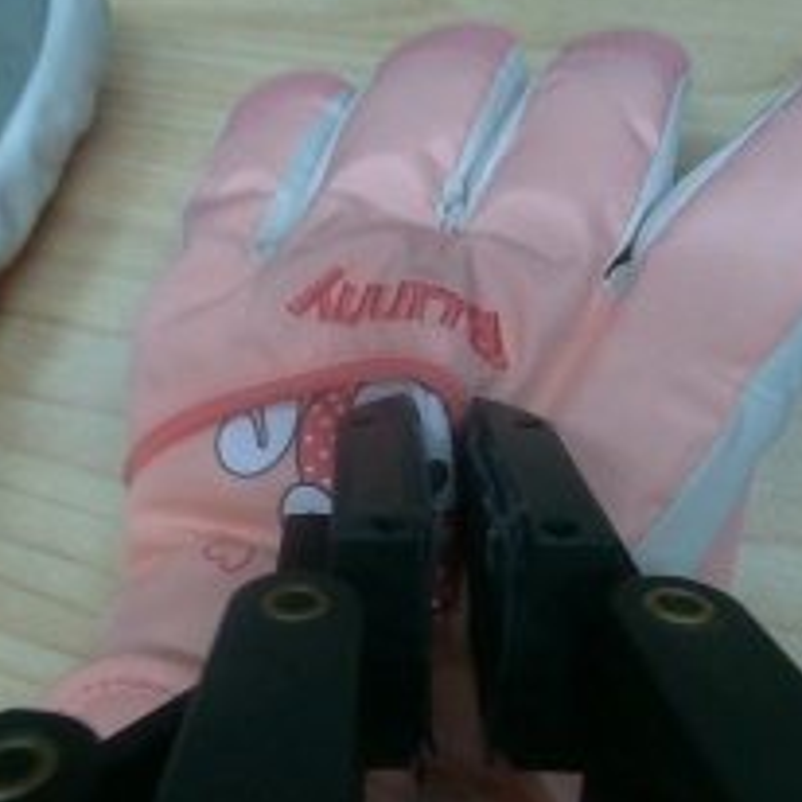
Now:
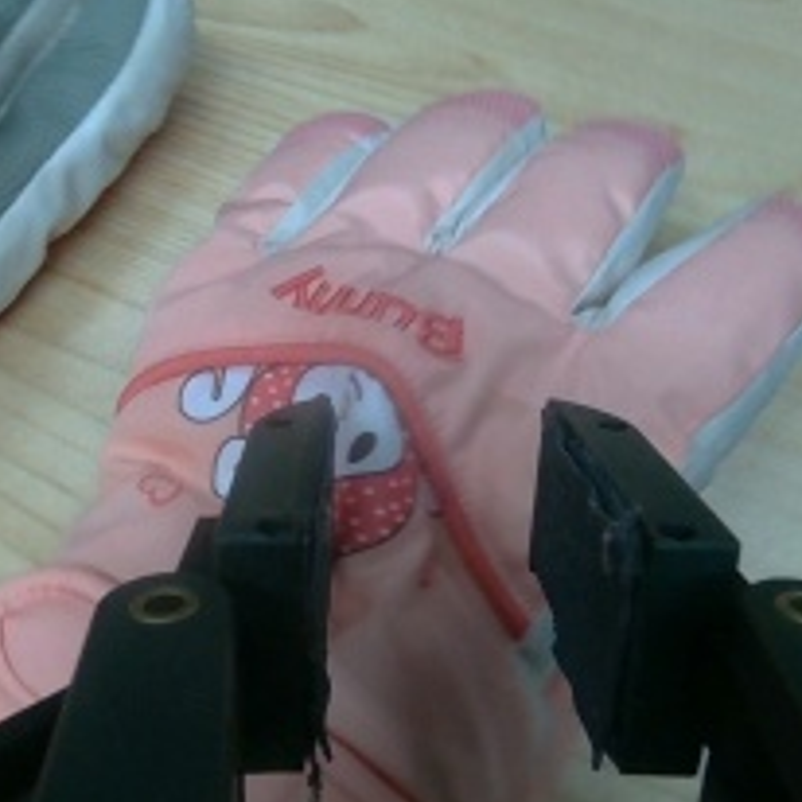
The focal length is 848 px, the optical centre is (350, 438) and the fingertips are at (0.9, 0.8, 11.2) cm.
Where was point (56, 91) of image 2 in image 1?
out of view
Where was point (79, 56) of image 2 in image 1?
out of view
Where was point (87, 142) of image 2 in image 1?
[14, 155]
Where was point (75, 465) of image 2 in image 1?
[78, 528]
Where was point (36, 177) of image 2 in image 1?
out of view
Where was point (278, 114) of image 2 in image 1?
[215, 89]
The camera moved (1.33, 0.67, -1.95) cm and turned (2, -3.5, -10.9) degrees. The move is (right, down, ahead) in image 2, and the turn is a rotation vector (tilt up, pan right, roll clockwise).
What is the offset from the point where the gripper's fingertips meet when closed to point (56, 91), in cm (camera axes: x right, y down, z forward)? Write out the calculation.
In image 1: out of view, so can't triangulate
Depth ≈ 16.8 cm
Right of the camera = (x − centre x) × depth / focal length = (56 − 350) × 16.8 / 848 = -5.8 cm
Down from the camera = (y − centre y) × depth / focal length = (91 − 438) × 16.8 / 848 = -6.9 cm
Offset = (right, down, depth) − fingertips = (-5.8, -6.9, 16.8) − (0.9, 0.8, 11.2) = (-6.7, -7.7, 5.6) cm
Would closing now pinch that exact spot? no
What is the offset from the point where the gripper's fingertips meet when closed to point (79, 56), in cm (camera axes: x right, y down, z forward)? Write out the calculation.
In image 1: out of view, so can't triangulate
Depth ≈ 17.0 cm
Right of the camera = (x − centre x) × depth / focal length = (79 − 350) × 17.0 / 848 = -5.4 cm
Down from the camera = (y − centre y) × depth / focal length = (56 − 438) × 17.0 / 848 = -7.7 cm
Offset = (right, down, depth) − fingertips = (-5.4, -7.7, 17.0) − (0.9, 0.8, 11.2) = (-6.3, -8.5, 5.8) cm
Would closing now pinch that exact spot? no
